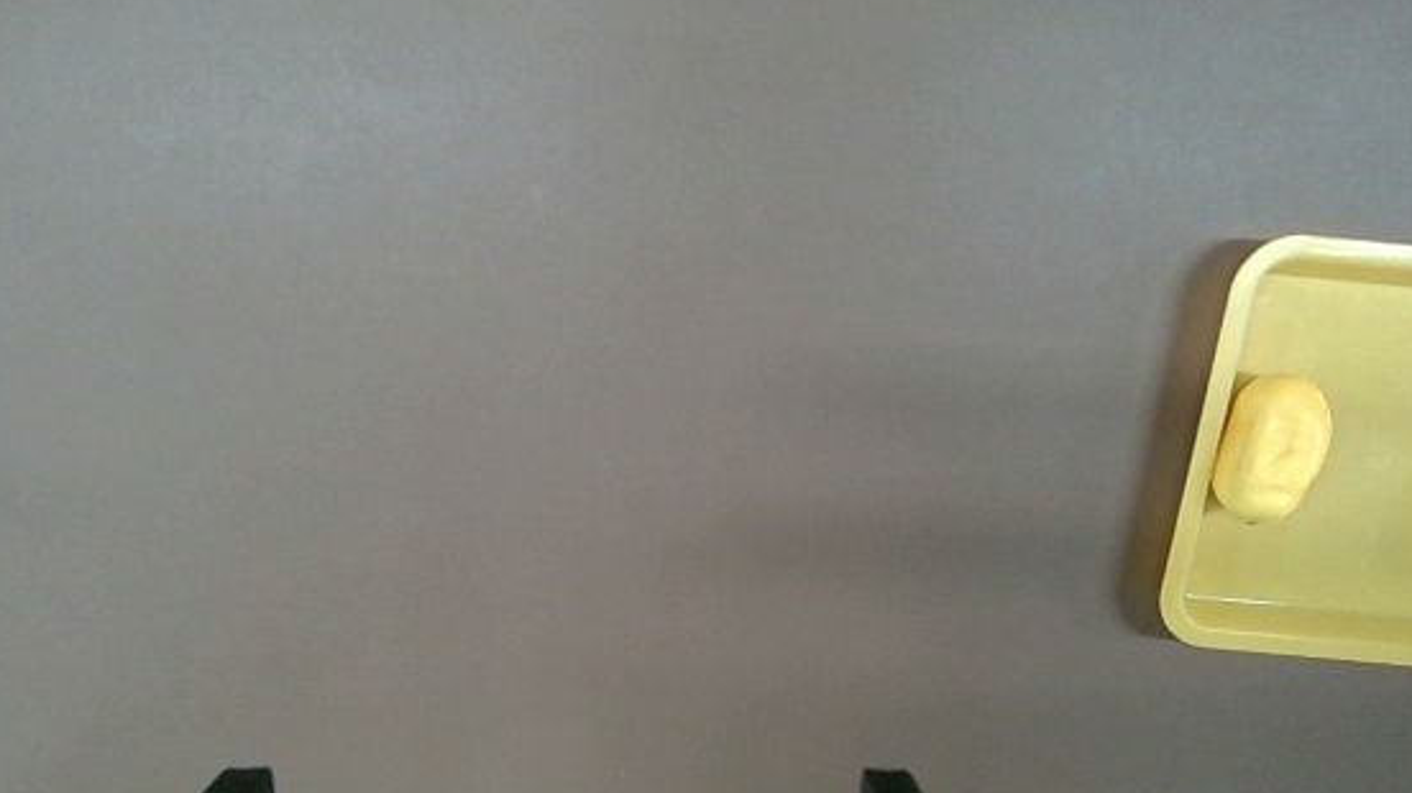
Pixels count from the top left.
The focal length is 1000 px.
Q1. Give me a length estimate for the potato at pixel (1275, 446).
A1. 9.2cm end to end.

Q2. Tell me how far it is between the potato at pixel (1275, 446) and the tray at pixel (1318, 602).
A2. That's roughly 13.6cm.

